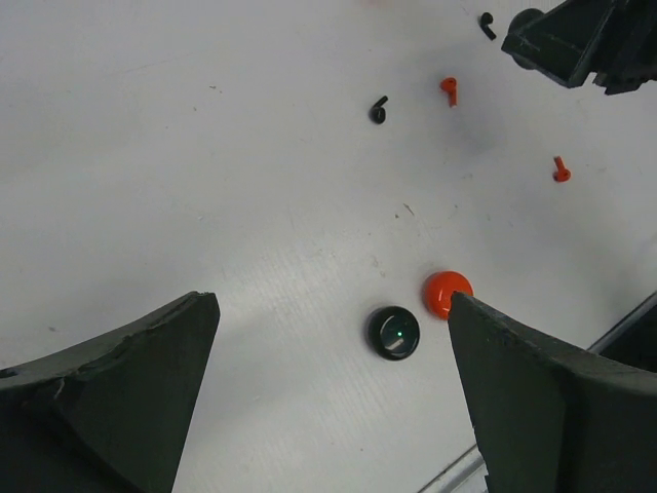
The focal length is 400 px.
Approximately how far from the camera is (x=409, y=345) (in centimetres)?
35.9

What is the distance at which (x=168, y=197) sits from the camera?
0.332 meters

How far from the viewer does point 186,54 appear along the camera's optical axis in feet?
1.166

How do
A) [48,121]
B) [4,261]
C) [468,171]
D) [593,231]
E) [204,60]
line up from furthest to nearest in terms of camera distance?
[593,231], [468,171], [204,60], [48,121], [4,261]

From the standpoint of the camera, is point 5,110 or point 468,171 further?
point 468,171

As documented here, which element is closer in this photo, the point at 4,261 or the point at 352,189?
the point at 4,261

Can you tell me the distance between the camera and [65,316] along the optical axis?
0.295m

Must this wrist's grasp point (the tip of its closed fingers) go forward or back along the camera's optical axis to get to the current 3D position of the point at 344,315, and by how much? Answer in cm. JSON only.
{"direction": "forward", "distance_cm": 21.6}

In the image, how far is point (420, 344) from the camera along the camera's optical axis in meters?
0.385

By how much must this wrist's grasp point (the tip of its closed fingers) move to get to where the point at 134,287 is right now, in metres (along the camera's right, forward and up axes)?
(-0.152, 0.164, -0.011)

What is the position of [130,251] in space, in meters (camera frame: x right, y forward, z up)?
(-0.156, 0.316, -0.001)

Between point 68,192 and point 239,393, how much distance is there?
20.7cm

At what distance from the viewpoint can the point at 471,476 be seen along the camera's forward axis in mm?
383

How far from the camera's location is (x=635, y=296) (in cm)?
49.1

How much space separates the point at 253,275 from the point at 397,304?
0.457ft

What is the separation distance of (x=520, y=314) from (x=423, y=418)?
157mm

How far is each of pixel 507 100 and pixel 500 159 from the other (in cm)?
7.9

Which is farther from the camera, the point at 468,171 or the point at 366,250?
the point at 468,171

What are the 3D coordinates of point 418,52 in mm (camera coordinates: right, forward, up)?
(98, 440, 217)

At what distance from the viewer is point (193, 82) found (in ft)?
1.160

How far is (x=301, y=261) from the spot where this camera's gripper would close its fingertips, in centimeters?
21.2

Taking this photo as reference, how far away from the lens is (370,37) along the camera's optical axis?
422 millimetres

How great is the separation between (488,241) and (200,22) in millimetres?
356

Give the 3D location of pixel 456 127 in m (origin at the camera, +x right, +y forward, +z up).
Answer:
(0.140, 0.440, 0.135)

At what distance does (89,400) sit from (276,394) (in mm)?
275

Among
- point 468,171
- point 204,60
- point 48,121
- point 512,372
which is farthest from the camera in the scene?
point 468,171

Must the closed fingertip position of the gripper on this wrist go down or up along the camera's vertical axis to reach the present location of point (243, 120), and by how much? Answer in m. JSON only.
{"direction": "up", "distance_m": 0.135}
